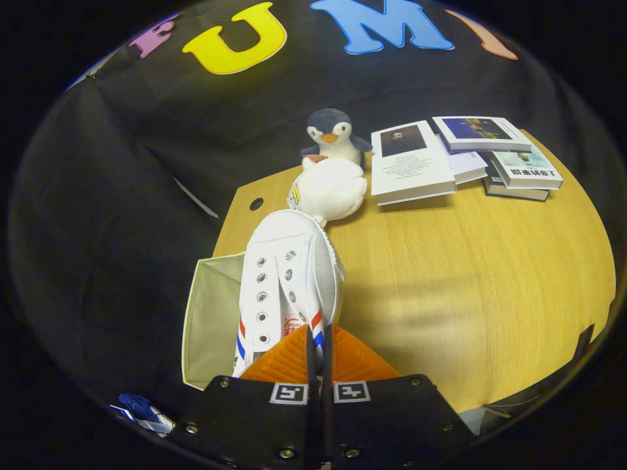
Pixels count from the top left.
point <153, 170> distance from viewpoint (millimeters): 735
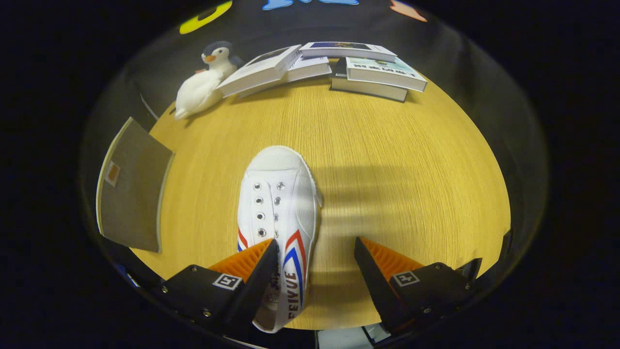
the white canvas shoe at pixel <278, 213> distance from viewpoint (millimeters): 148
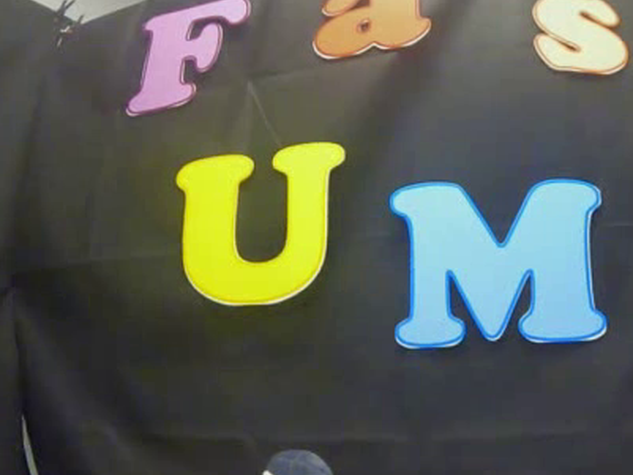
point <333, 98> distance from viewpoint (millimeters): 989
